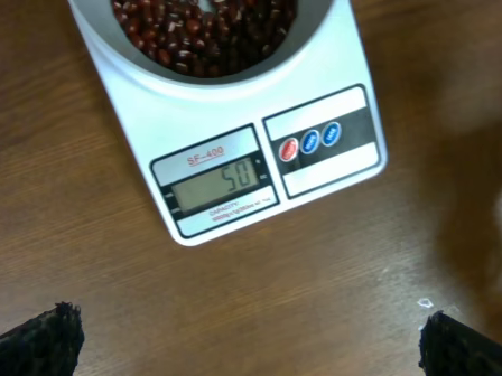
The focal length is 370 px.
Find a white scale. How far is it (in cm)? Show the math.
Pixel: (259, 139)
Opposite edges: (122, 127), (358, 36)
Apparent size = √((358 - 122)² + (127 - 36)²) = 253 px
True size ≈ 15.2 cm
Depth = focal length × true size / apparent size = 370 × 15.2 / 253 = 22.2 cm
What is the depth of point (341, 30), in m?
0.219
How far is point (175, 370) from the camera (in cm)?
26.9
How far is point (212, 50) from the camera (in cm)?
21.2
